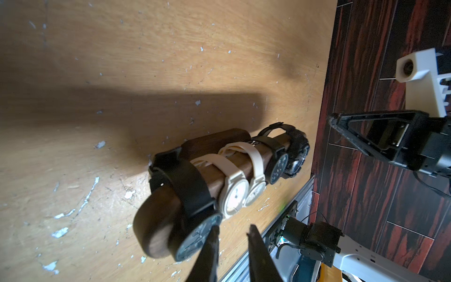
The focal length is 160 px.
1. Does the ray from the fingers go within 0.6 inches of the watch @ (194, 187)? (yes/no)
No
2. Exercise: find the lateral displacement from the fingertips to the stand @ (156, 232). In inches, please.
left by 1.7
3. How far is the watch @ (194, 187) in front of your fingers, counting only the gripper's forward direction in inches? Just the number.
0.8
